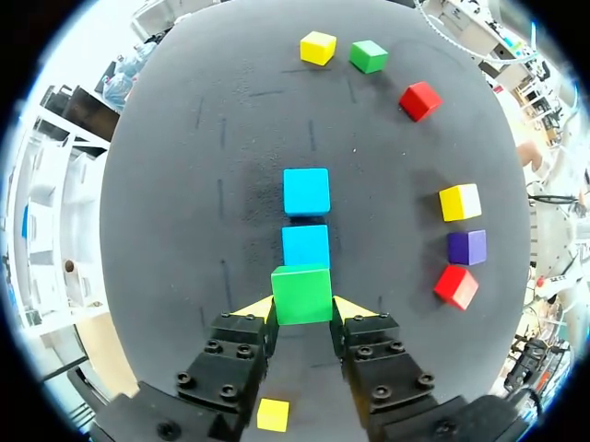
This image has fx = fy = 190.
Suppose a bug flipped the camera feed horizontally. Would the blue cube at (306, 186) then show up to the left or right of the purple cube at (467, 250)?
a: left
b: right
b
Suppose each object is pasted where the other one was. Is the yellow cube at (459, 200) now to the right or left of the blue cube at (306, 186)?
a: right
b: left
b
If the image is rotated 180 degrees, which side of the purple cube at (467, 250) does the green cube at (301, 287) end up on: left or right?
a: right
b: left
a
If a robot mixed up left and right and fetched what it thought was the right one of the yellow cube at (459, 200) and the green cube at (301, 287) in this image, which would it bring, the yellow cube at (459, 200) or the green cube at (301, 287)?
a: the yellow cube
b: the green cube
b
